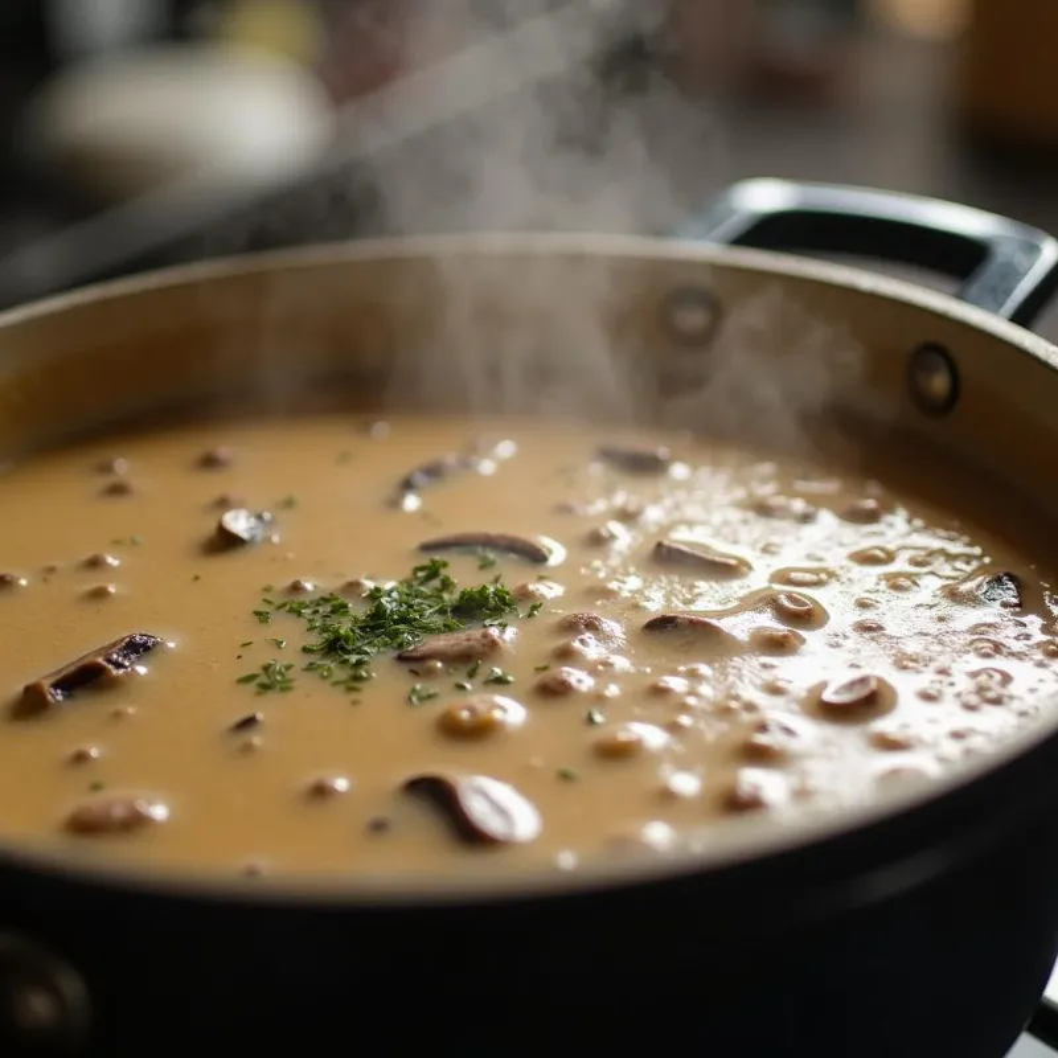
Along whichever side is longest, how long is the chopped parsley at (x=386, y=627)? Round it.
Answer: 6 centimetres.
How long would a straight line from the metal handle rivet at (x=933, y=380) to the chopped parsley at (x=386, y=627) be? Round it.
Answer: 15 centimetres.
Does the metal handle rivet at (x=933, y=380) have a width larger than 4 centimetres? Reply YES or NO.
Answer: NO.
